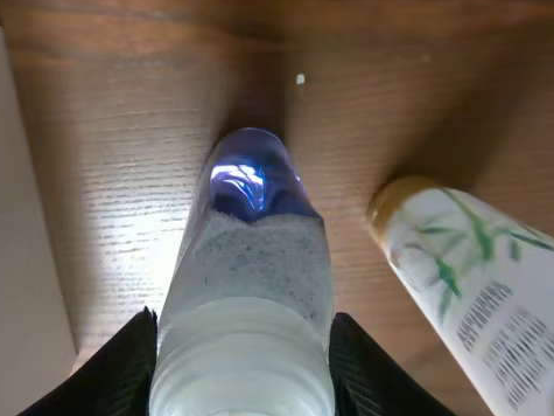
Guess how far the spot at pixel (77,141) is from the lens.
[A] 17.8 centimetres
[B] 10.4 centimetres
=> [A]
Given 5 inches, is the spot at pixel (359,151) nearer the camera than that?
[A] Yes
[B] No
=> [B]
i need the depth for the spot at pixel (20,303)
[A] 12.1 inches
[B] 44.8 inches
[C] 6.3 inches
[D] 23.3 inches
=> [C]
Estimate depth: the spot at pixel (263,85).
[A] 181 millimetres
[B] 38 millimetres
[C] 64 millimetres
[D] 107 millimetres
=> [A]
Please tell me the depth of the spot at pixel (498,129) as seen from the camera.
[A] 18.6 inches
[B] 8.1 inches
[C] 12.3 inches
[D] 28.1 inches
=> [B]
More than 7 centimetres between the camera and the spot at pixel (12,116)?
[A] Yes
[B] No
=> [A]
